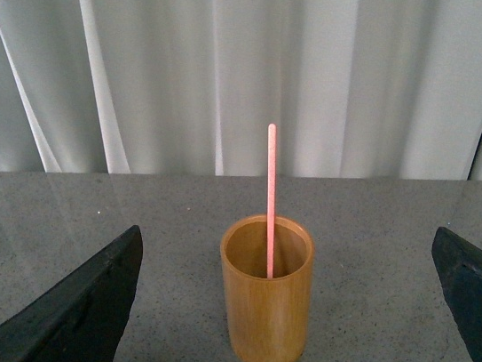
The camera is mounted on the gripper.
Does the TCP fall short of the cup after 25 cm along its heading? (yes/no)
no
